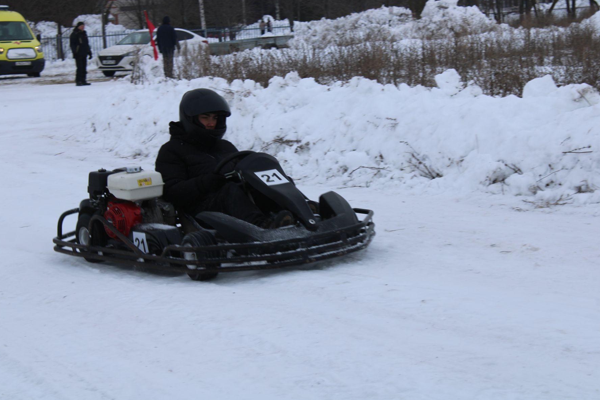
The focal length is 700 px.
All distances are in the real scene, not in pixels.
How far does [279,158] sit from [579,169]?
376cm

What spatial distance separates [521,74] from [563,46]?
1991 millimetres

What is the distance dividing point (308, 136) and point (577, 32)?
19.8ft

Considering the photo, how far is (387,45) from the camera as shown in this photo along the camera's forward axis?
12.5 meters

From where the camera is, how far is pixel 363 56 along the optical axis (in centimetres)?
1151

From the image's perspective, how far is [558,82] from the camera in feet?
29.6

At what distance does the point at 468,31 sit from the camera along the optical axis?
21.0 metres

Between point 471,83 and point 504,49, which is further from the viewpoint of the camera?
point 504,49

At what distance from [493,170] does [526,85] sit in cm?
153

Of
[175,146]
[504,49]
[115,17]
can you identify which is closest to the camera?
[175,146]

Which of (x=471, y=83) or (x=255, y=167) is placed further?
(x=471, y=83)

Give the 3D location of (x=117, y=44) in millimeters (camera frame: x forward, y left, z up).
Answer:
(22719, 5955, 5056)

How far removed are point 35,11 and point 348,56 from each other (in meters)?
30.5

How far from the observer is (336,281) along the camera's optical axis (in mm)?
4241

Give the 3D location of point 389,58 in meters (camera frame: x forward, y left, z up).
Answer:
(11.12, -1.43, 2.26)

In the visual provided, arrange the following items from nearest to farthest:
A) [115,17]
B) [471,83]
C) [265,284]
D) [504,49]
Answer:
[265,284], [471,83], [504,49], [115,17]

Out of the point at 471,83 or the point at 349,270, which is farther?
the point at 471,83

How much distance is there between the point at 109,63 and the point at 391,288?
65.3ft

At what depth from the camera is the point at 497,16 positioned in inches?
1354

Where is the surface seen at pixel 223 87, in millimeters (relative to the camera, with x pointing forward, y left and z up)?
(10757, 1179, 1735)

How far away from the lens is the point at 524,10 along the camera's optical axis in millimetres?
34889

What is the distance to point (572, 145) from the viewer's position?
21.3ft

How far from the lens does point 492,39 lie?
13.6 m
